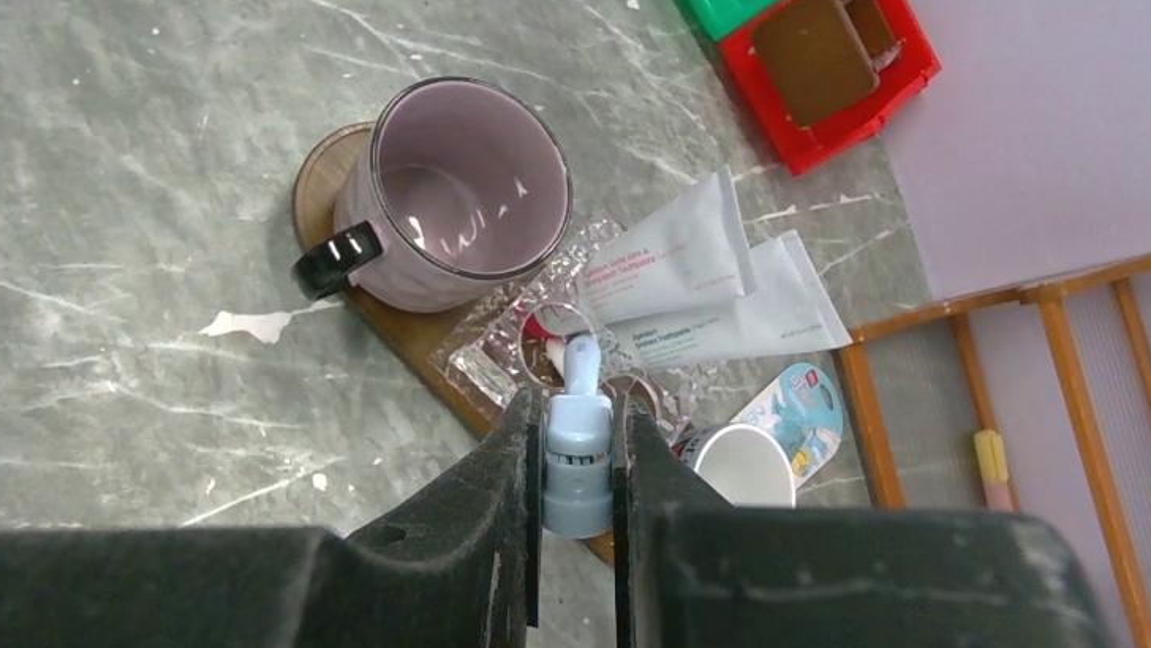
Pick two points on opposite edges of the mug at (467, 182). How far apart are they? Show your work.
Actual span ≈ 11.0 cm
Edges: (396, 307), (516, 98)
Span in the image = √((516 - 396)² + (307 - 98)²) = 241 px
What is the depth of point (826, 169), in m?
0.61
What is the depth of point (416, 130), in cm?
30.8
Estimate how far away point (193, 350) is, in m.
0.31
